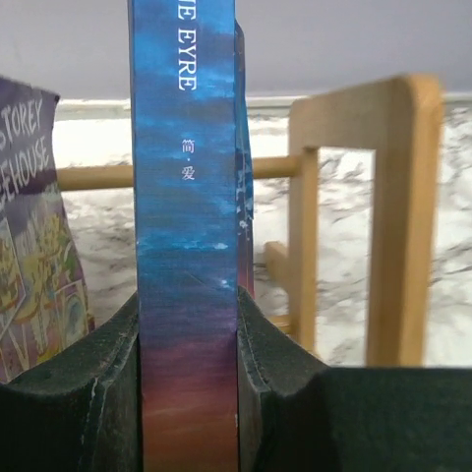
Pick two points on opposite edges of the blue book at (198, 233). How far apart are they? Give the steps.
Physical span: about 2.5 cm
Edges: (136, 235), (237, 233)
Span in the image = sqrt((237 - 136)^2 + (235 - 233)^2) = 101 px
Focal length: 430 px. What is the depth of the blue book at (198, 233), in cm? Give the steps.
Depth = focal length * physical span / span in the image = 430 * 2.5 / 101 = 10.6 cm
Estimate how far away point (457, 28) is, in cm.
48.5
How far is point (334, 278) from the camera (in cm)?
39.0
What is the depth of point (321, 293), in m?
0.380
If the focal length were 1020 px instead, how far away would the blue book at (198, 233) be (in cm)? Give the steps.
Depth = focal length * physical span / span in the image = 1020 * 2.5 / 101 = 25.2 cm
